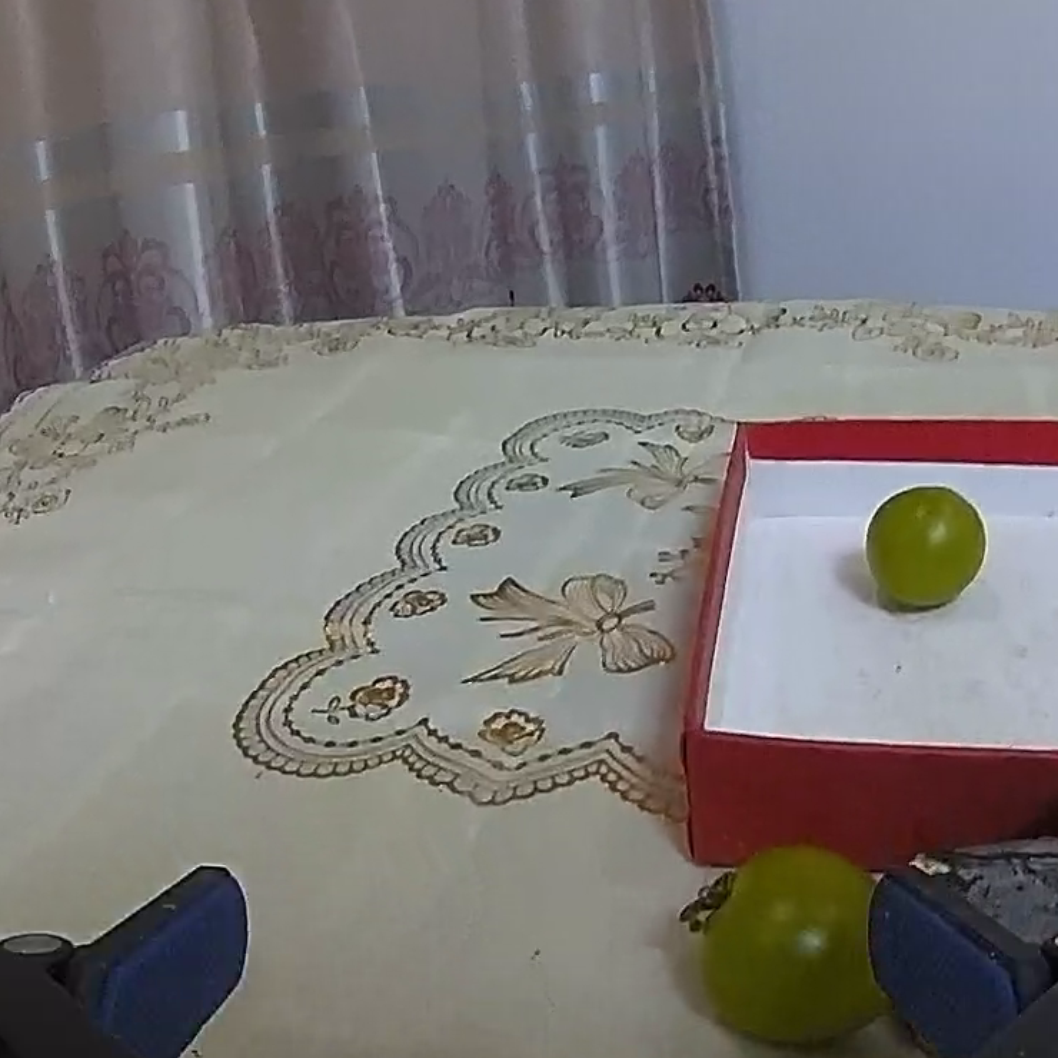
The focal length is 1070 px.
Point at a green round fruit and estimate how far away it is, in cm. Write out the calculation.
Pixel: (922, 546)
Endpoints: (925, 488), (925, 608)
Apparent size = 608 - 488 = 120 px
True size: about 3.4 cm
Distance = focal length * true size / apparent size = 1070 * 3.4 / 120 = 30.3 cm
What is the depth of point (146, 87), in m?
0.806
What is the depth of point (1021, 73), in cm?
105.7
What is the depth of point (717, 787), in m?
0.210
